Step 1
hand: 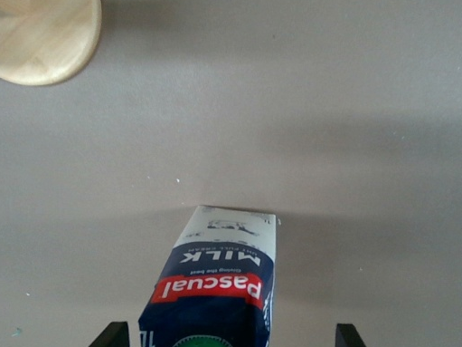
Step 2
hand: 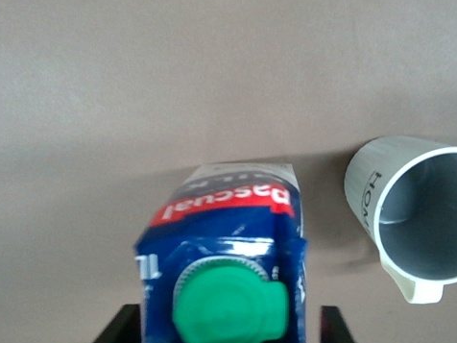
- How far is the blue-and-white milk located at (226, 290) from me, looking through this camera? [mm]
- around 114 mm
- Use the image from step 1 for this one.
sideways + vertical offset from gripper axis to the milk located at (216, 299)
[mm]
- 8 mm to the left, 20 mm up
